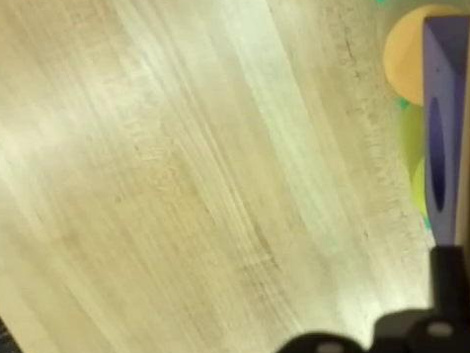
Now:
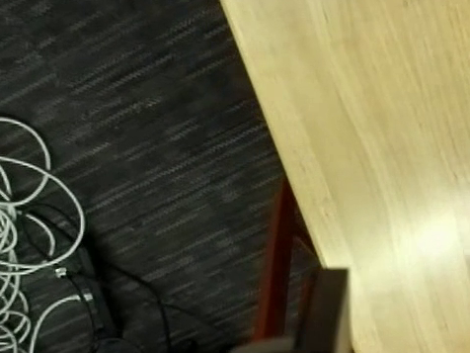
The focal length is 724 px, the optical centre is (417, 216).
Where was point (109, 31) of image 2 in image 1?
hidden
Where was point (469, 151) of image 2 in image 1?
[214, 333]
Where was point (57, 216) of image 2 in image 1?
out of view
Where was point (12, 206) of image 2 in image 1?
out of view
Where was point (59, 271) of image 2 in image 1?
out of view
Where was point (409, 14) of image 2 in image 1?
[124, 210]
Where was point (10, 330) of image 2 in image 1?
out of view
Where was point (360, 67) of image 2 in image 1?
[85, 262]
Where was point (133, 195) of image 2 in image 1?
hidden
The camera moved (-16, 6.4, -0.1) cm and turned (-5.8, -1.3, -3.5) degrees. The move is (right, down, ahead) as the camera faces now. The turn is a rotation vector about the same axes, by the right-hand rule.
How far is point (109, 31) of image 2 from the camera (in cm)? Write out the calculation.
In image 1: hidden, so can't triangulate
Estimated depth ≈ 142.4 cm
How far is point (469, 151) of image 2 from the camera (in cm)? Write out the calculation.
In image 1: (214, 333)
Lens distortion: small
Corrected for the turn = (214, 333) rotated by (5.8, 1.3, 3.5) degrees = (229, 246)
Parallax in x = 229 − 469 = -240 px
Pixels from centre = 229 − 417 = -188 px
Depth = (focal length × move right − pixels from centre × move ahead) ÷ parallax = (724 × (-16) − (-188) × (-0.1)) ÷ (-240) = (-11584 − 18.8) ÷ (-240) = -11602.8 ÷ (-240) = 48.3 cm
